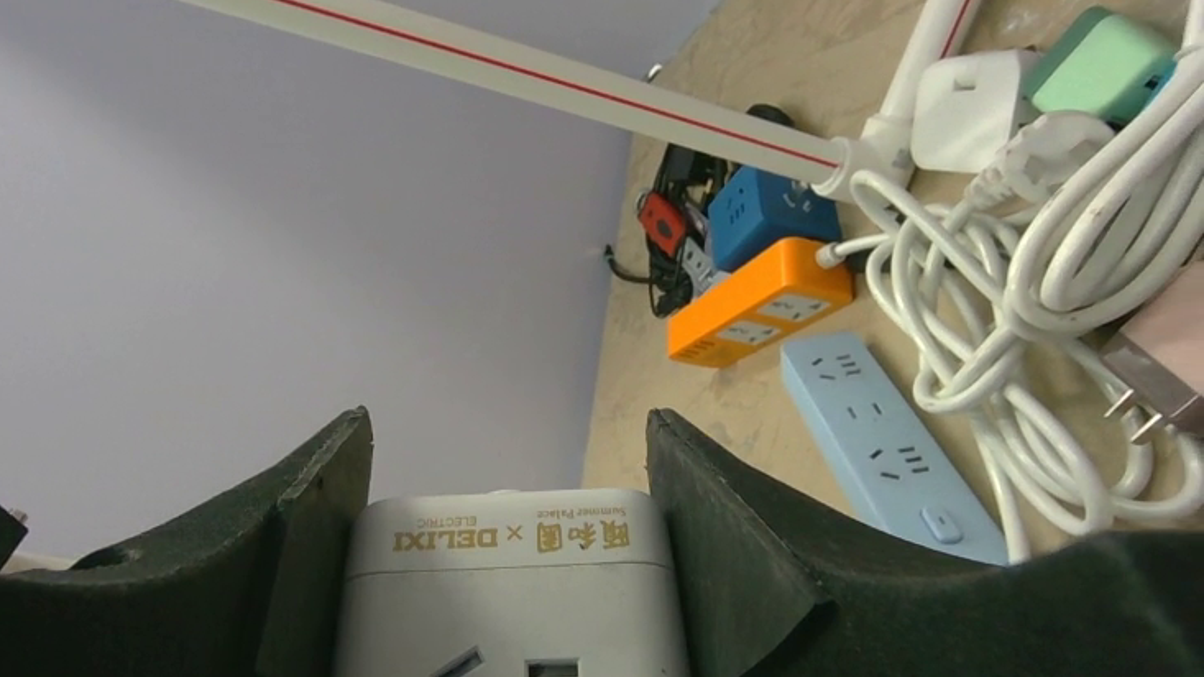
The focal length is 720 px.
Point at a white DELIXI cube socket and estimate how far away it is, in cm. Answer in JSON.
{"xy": [510, 585], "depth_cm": 10.6}
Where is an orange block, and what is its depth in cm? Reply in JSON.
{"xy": [781, 293], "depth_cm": 42.6}
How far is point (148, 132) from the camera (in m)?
0.78
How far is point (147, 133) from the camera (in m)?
0.78
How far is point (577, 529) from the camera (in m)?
0.11
